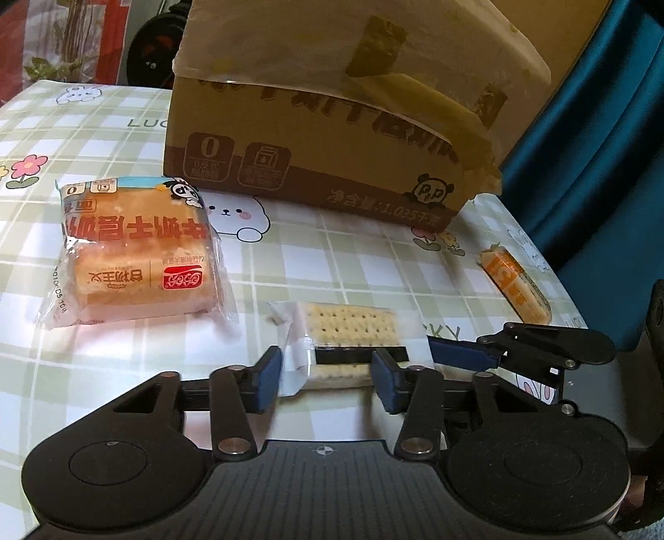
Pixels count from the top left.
Prompt: how far apart the surface at (418, 398) and the green-and-white checked tablecloth @ (125, 374)
Answer in a sentence.
Response: Going straight from the surface at (418, 398) to the green-and-white checked tablecloth @ (125, 374) covers 137 millimetres.

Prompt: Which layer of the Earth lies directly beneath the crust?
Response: The mantle lies directly beneath the Earth's crust.

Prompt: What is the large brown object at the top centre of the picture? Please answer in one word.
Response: Box

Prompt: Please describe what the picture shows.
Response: A black gripper is positioned around a clear packet of crackers on a checked tablecloth, with a packaged bread product, a small orange packet and a cardboard box nearby.

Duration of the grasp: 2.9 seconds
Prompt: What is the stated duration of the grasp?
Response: 2.9 seconds

Prompt: Along the viewing direction, how far away is the green-and-white checked tablecloth @ (125, 374)? Answer in a sentence.
Response: From the lens, the green-and-white checked tablecloth @ (125, 374) is about 127 millimetres away.

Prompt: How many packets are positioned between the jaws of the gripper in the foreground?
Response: One packet

Prompt: What's the depth of the surface at (512, 189) in this frame? Answer in a sentence.
Response: Along the camera's viewing axis, the surface at (512, 189) is 612 millimetres out.

